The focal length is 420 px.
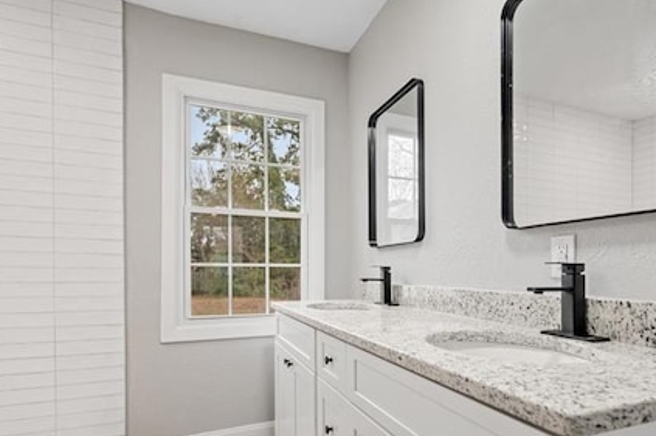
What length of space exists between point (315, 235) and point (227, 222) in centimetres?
57

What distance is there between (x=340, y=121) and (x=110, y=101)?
1.36 meters

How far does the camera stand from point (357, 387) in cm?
118

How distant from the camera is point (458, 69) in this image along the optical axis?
1.73 meters

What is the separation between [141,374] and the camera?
7.78 ft

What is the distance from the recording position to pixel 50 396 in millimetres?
2220

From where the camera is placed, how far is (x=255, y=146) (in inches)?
110

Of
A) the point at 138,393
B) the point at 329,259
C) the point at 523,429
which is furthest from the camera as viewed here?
the point at 329,259

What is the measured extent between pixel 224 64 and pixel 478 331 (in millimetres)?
2252

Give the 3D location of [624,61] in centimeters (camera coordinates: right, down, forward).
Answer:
(77, -41, 106)

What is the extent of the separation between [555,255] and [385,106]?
137cm

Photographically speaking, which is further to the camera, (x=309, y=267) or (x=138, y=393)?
(x=309, y=267)

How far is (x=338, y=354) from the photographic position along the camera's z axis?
1335 mm

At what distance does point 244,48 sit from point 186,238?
1237mm

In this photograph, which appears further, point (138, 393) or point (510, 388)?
point (138, 393)

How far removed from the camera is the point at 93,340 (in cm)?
231

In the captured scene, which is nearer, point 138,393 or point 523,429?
point 523,429

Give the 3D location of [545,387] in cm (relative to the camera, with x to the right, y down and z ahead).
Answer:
(34, 27, 61)

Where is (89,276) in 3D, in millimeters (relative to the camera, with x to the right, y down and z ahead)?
(-1271, 328, 2341)

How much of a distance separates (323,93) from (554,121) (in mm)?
1867

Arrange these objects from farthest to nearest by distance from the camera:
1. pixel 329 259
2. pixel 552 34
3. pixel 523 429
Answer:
1. pixel 329 259
2. pixel 552 34
3. pixel 523 429

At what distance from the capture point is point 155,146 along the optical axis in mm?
2526

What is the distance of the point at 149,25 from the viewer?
2.58 meters
